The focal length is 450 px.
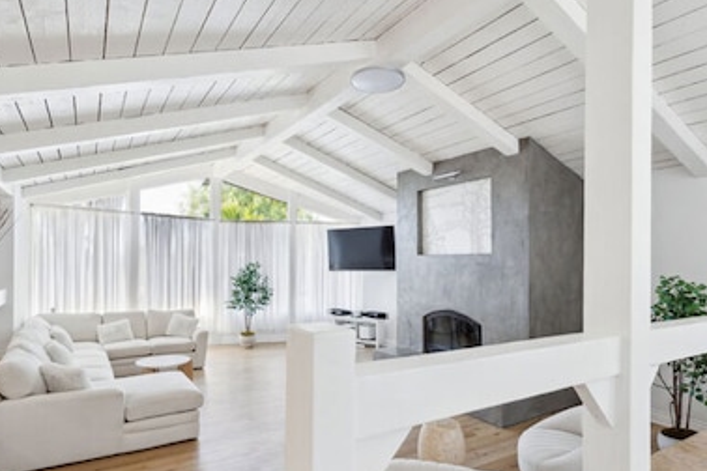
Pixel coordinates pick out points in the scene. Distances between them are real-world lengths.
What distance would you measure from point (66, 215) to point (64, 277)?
870 mm

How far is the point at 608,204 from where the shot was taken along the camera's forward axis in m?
1.45

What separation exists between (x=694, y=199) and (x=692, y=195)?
0.03 m

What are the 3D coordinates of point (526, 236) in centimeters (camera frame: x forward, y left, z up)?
(401, -155, -3)

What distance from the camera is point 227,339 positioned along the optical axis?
293 inches

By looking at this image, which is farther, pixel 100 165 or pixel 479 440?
pixel 100 165

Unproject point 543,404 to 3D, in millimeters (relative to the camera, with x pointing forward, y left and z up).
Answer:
(4225, -1839, -1663)

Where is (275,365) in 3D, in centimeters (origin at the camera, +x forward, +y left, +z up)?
(606, 108, -184)

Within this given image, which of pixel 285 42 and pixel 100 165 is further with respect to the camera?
pixel 100 165

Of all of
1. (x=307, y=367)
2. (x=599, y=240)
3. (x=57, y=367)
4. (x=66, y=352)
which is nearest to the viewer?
(x=307, y=367)

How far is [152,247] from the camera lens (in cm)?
689

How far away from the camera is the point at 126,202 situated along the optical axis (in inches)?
267

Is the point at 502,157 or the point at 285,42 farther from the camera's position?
the point at 502,157

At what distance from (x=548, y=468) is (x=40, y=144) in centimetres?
396

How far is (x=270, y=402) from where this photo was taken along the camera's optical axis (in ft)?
14.7

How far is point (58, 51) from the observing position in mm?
2209

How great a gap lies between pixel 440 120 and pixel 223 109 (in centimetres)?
194

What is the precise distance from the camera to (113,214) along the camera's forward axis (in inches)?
261

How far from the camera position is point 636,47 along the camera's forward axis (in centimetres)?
145

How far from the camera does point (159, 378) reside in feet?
12.6

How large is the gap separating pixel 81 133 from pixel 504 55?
3.10 meters

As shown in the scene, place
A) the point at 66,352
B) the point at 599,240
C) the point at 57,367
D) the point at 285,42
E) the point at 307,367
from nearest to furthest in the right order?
1. the point at 307,367
2. the point at 599,240
3. the point at 285,42
4. the point at 57,367
5. the point at 66,352

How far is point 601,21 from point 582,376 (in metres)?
1.15
